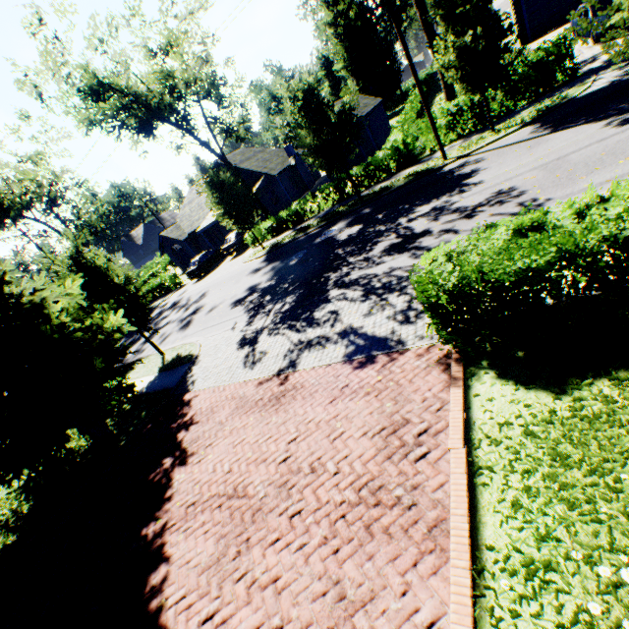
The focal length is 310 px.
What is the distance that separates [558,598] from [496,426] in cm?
191

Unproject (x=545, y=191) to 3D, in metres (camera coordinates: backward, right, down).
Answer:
(-8.51, 6.26, -3.34)

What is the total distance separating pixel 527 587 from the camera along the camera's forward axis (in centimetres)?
278

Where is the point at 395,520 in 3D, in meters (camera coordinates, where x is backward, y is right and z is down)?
(-3.81, 0.98, 2.49)

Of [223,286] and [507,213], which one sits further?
[223,286]

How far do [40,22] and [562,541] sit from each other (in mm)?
23957

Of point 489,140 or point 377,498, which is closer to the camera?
point 377,498

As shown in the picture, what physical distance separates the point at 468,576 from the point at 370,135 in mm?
30435

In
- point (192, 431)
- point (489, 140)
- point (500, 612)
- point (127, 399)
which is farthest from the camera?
point (489, 140)

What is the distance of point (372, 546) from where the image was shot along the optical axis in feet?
12.1

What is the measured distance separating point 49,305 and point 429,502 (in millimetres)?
12201

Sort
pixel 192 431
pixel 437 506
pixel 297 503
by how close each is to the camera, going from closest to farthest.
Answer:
1. pixel 437 506
2. pixel 297 503
3. pixel 192 431

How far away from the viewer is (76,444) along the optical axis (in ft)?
38.3

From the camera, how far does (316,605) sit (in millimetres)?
3449

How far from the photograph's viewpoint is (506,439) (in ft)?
13.3

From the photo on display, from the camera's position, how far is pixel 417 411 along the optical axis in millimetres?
5086

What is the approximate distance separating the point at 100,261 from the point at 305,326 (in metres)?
10.3

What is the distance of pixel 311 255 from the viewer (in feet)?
51.8

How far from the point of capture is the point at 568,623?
8.09 ft

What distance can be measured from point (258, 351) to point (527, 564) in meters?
8.41

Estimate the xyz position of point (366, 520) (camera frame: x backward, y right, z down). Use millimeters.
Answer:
(-3988, 654, 2611)

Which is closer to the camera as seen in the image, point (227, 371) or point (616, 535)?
point (616, 535)

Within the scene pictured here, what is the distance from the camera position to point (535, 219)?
15.6ft
